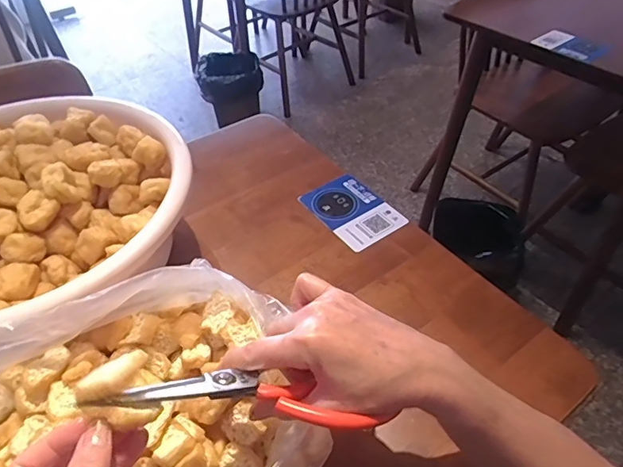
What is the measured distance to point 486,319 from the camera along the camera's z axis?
48.4 centimetres

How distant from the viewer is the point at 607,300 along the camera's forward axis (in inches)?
51.86

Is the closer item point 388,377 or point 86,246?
point 388,377

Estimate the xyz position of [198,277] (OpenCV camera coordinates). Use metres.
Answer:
(-0.093, 0.036, 0.383)

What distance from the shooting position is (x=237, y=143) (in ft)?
2.40

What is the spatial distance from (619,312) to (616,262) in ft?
0.57

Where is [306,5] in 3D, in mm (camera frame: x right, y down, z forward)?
(-22, -1042, 2136)

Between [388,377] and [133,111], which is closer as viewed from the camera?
[388,377]

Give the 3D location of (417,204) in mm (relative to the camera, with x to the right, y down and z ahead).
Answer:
(401, -111, 1771)

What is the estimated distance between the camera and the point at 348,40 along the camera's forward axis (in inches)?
103.16

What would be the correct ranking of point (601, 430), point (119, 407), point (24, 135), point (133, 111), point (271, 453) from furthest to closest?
point (601, 430), point (133, 111), point (24, 135), point (271, 453), point (119, 407)

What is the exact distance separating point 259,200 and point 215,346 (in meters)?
0.28

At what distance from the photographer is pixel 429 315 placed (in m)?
0.49

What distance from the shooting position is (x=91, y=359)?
1.217 ft

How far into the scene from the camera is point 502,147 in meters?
2.00

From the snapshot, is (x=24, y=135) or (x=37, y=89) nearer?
(x=24, y=135)

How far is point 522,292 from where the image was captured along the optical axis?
4.708 ft

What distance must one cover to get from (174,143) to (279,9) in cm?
187.9

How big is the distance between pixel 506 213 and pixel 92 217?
1.13m

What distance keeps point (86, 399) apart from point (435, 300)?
35.9 cm

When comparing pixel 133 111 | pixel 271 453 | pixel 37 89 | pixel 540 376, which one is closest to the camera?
pixel 271 453

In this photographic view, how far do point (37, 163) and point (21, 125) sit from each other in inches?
1.75

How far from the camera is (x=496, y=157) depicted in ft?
6.50
